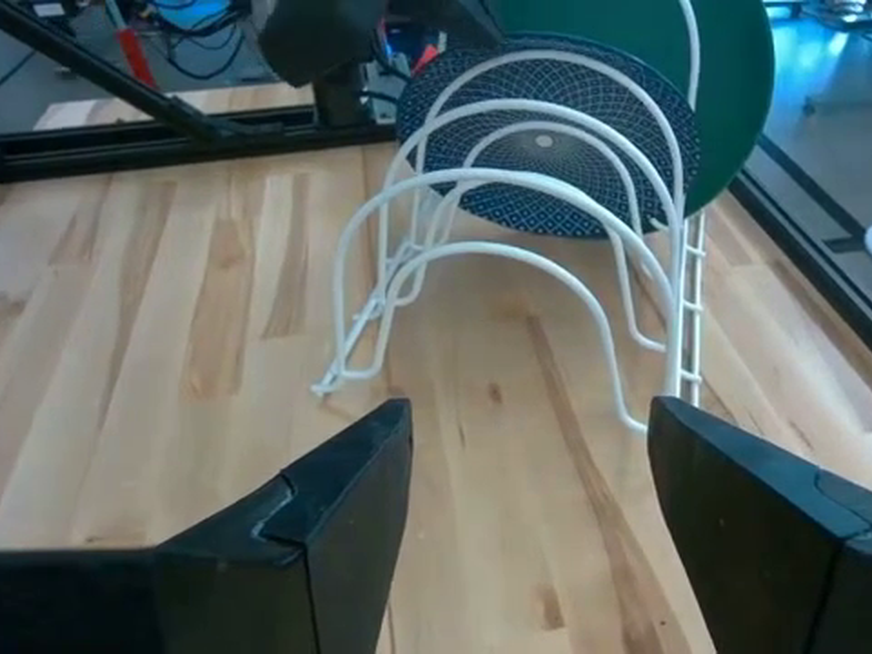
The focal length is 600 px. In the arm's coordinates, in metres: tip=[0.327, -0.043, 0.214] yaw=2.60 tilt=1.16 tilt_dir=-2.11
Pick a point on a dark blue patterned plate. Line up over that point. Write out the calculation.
Dark blue patterned plate: at (560, 82)
Where the gripper would land: below the picture
Error right in the picture ~ 0.028 m
Error up in the picture ~ 0.300 m
Picture right, in the arm's axes = (cos(yaw), sin(yaw)) = (cos(2.60), sin(2.60)) = (-0.857, 0.516)
Picture up, in the arm's axes = (-sin(yaw), cos(yaw)) = (-0.516, -0.857)
Move = error right * picture right + error up * picture up = 0.028 * (-0.857, 0.516) + 0.300 * (-0.516, -0.857) = (-0.179, -0.243) m
New position = tip + move = (0.327, -0.043) + (-0.179, -0.243) = (0.148, -0.286) m
Distance to move = sqrt((-0.179)**2 + (-0.243)**2) = 0.302 m
Lined up to begin with (within 0.02 m)? 0.302 >= 0.02, so no
